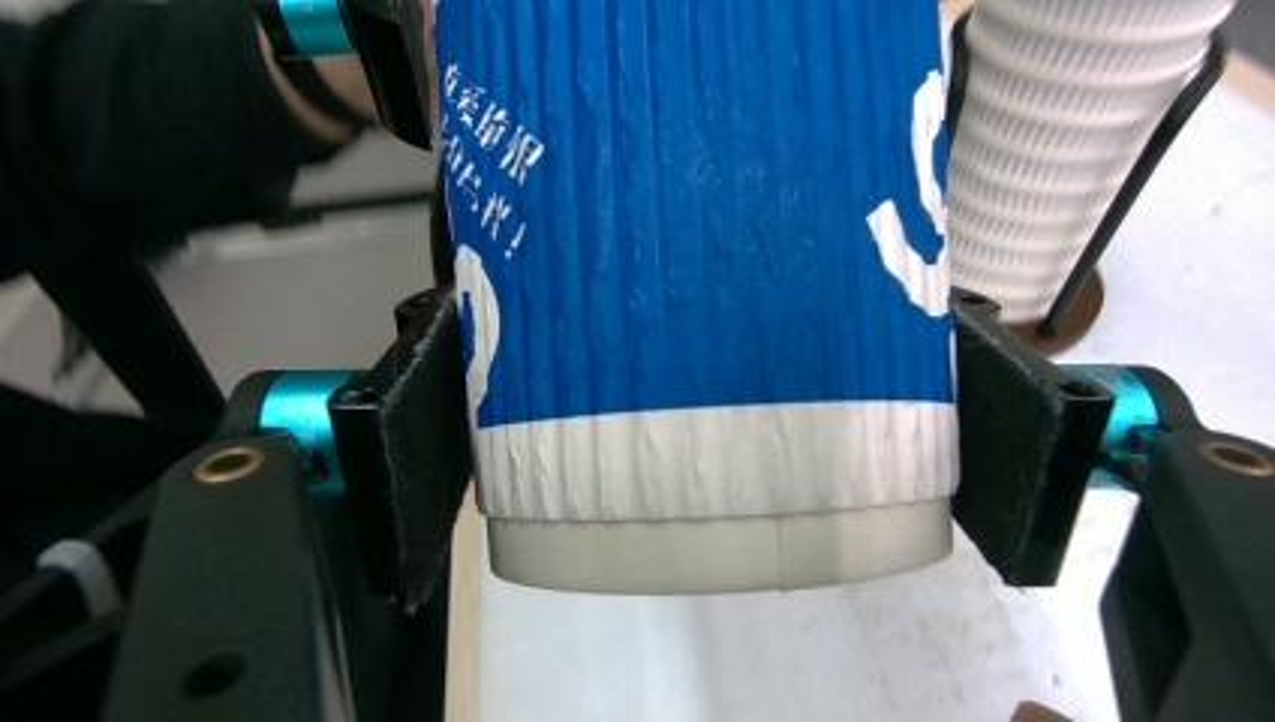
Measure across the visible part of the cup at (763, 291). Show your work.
True size: about 6.0 cm
Endpoints: (456, 300), (949, 287)
Size in pixels = sqrt((949 - 456)^2 + (300 - 287)^2) = 493 px
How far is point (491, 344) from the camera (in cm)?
7.9
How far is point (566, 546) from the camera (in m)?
0.08
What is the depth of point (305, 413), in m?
0.08
